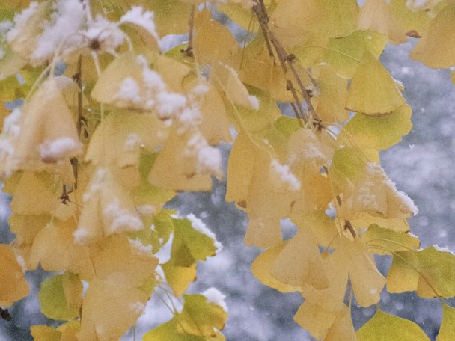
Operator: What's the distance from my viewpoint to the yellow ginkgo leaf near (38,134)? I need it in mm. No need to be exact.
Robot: about 795 mm
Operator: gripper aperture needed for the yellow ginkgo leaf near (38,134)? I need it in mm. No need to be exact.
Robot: about 71 mm
